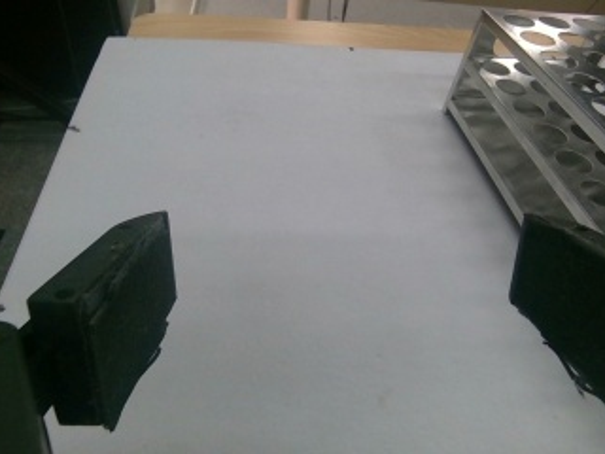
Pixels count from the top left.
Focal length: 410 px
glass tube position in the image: No glass tube visible.
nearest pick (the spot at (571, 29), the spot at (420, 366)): The spot at (420, 366).
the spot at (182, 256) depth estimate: 19.5 centimetres.
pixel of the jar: No jar visible.
